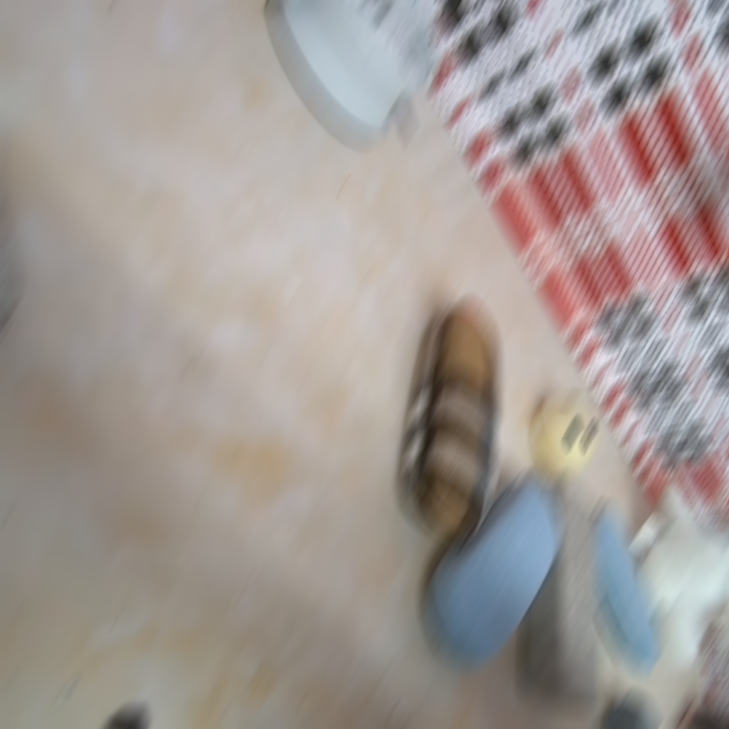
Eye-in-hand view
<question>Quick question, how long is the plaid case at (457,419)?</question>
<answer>5.9 inches</answer>
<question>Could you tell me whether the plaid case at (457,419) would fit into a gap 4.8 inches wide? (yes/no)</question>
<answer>Yes</answer>
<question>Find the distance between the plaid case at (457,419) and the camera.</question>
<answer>13.2 inches</answer>
